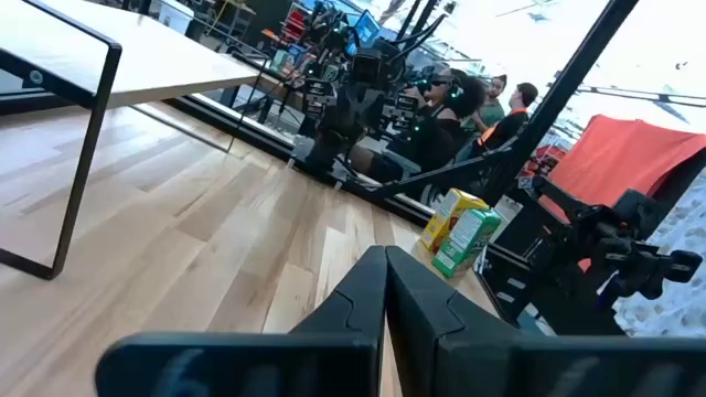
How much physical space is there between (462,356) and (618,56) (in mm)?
5330

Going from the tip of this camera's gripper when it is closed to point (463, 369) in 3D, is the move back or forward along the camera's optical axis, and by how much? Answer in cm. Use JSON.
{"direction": "back", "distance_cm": 6.0}

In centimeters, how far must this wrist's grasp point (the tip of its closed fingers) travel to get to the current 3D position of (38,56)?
26.8

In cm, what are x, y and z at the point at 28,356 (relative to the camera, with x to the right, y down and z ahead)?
(-20.0, 9.5, 21.7)

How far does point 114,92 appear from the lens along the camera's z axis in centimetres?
23.9

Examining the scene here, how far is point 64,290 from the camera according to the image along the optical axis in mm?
264

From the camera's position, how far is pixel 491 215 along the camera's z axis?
62.0cm

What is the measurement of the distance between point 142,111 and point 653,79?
5.09 meters

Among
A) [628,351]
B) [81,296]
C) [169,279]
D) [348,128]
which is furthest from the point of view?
[348,128]

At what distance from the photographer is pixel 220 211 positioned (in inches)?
18.35

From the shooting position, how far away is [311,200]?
65.1 cm

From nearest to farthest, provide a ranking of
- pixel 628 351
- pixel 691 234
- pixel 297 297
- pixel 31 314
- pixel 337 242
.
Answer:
pixel 628 351, pixel 31 314, pixel 297 297, pixel 337 242, pixel 691 234

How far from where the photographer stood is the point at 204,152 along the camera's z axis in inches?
23.77

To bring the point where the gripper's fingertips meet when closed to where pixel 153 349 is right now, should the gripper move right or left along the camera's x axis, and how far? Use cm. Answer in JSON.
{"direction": "left", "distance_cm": 3.0}

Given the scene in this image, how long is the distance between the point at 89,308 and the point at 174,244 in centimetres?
11.2

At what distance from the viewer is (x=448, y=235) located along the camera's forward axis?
2.118ft

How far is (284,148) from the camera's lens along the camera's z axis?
77.3cm

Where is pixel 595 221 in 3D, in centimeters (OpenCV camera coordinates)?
(54.9, 4.4, 81.2)

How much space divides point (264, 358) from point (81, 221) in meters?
0.39

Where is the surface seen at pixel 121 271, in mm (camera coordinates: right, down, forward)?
(-201, 60, 305)

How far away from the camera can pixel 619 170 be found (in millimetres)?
2871

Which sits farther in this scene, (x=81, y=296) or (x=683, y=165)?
(x=683, y=165)

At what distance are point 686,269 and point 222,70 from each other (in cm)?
82.8

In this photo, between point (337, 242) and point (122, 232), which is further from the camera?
point (337, 242)

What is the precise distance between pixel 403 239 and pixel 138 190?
454mm

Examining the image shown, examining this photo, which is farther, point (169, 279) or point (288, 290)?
point (288, 290)

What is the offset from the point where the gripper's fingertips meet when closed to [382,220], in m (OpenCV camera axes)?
(0.045, 0.018, 0.623)
